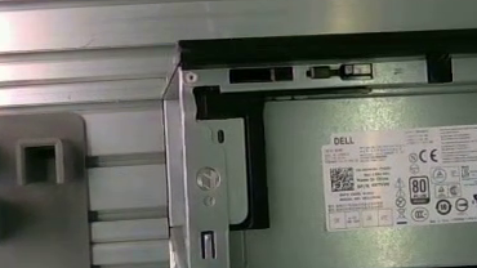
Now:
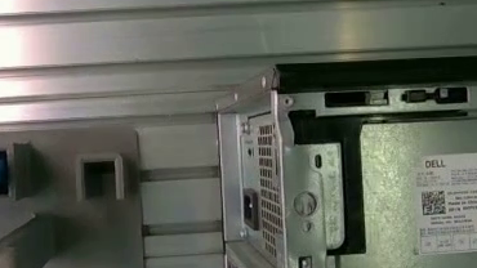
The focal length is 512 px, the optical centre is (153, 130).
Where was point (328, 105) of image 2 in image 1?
[232, 81]
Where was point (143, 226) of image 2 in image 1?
[90, 211]
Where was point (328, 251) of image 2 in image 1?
[230, 226]
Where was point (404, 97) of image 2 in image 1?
[308, 73]
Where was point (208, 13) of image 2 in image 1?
[155, 0]
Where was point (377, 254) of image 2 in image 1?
[284, 230]
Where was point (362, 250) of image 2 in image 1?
[266, 225]
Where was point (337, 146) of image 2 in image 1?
[240, 121]
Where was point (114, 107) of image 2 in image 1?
[61, 94]
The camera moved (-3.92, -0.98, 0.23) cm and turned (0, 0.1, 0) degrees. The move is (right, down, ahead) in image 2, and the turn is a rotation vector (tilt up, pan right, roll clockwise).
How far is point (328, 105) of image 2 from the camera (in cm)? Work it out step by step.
Match in image 1: (232, 81)
Lens distortion: small
With the camera's turn undone = (232, 81) rotated by (0, -0.1, 0) degrees = (231, 81)
Parallax in x = 231 - 328 = -97 px
Pixels from centre = 231 - 153 = 78 px
Depth = (focal length × move right - pixels from centre × move ahead) / parallax = (512 × (-3.92) - 78 × 0.23) / (-97) = (-2007.04 - 17.94) / (-97) = -2024.98 / (-97) = 20.9 cm
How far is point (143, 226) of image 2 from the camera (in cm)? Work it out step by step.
Match in image 1: (90, 211)
Lens distortion: small
With the camera's turn undone = (90, 211) rotated by (0, -0.1, 0) degrees = (89, 211)
Parallax in x = 89 - 143 = -54 px
Pixels from centre = 89 - 153 = -64 px
Depth = (focal length × move right - pixels from centre × move ahead) / parallax = (512 × (-3.92) - (-64) × 0.23) / (-54) = (-2007.04 - (-14.72)) / (-54) = -1992.32 / (-54) = 36.9 cm
